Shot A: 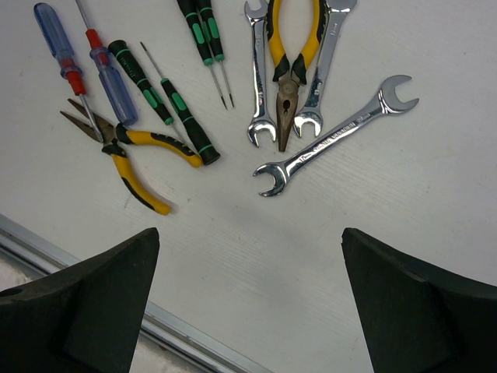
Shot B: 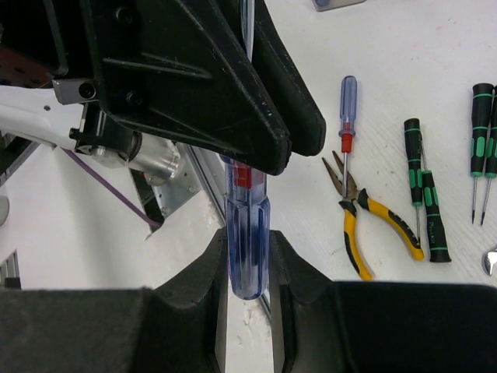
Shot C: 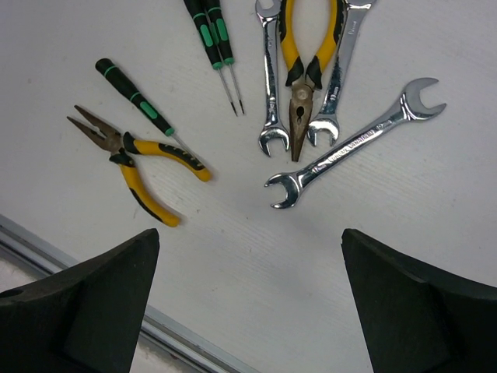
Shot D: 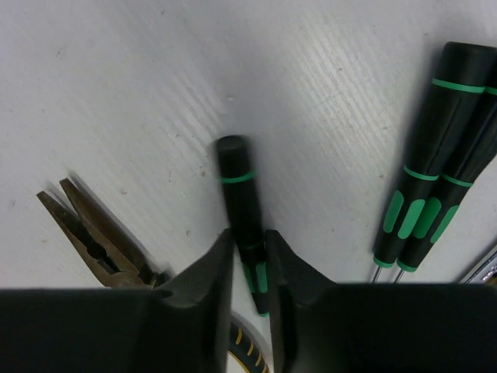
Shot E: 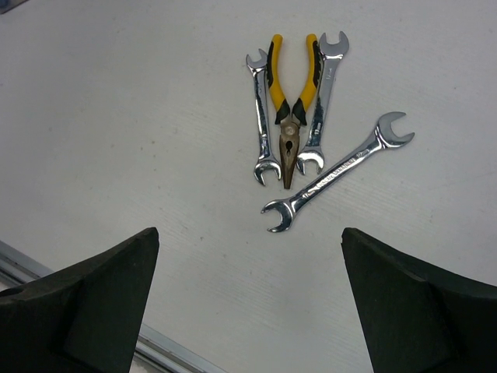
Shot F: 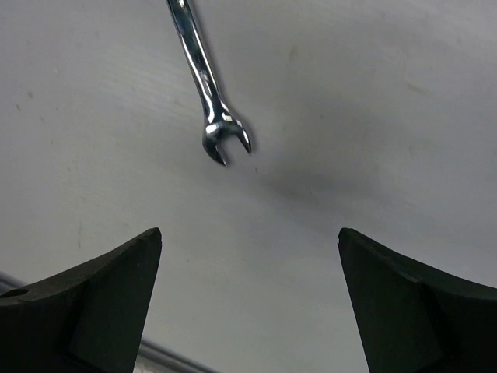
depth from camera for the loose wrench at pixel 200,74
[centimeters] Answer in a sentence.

I'd say 16.6 centimeters.

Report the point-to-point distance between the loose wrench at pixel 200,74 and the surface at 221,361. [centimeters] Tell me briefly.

23.8 centimeters

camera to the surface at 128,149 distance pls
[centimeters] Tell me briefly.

Around 19.8 centimeters.

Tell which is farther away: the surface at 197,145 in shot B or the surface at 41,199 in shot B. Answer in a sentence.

The surface at 41,199 in shot B is the farther one.

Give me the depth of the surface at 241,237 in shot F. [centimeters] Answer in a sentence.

It's about 20.7 centimeters away.

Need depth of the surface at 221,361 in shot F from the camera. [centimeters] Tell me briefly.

26.7 centimeters.

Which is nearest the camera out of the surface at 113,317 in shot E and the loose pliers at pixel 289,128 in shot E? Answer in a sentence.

The surface at 113,317 in shot E is closer to the camera.

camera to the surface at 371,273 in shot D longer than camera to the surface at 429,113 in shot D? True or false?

True.

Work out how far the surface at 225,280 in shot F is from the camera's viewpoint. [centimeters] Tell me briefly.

Maybe 22.6 centimeters.

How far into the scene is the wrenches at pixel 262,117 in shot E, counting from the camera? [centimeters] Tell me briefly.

Roughly 33.2 centimeters from the viewpoint.

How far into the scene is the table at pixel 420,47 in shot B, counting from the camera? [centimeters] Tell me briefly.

36.5 centimeters, roughly.

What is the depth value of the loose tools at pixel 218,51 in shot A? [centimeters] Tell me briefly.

Roughly 30.2 centimeters.

